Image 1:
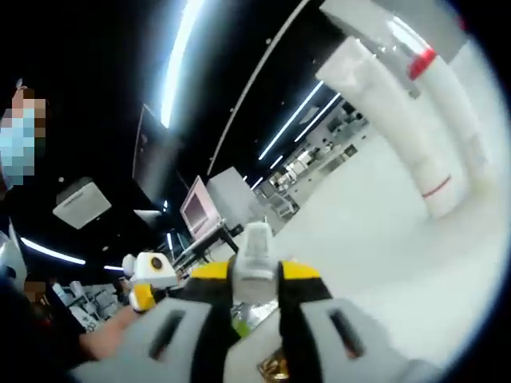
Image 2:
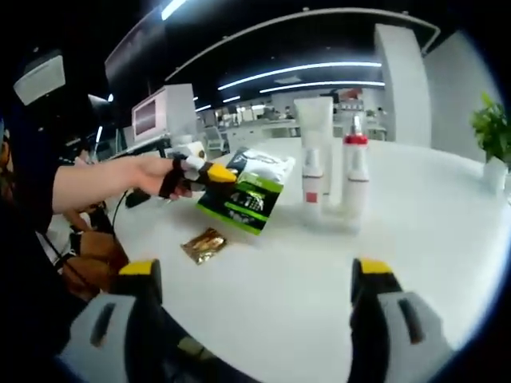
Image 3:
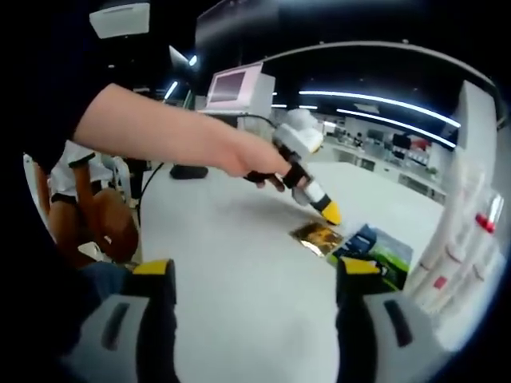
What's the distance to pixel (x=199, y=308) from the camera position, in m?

0.11

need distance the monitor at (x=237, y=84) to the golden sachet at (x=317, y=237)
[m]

0.70

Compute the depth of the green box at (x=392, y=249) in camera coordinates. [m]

0.20

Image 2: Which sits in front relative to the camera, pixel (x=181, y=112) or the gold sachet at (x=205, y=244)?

gold sachet at (x=205, y=244)

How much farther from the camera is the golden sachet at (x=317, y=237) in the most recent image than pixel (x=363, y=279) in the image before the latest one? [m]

0.16

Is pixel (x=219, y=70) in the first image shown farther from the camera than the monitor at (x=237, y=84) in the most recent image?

Yep

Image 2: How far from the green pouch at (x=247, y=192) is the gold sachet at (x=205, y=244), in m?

0.10

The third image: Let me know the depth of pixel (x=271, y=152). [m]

0.23

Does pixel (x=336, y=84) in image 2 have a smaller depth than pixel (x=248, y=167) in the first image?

Yep

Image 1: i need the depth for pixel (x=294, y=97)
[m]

3.88

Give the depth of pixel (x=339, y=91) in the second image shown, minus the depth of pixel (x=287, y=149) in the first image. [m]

-1.67

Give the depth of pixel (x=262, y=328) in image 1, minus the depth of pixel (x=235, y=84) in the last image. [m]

-0.49

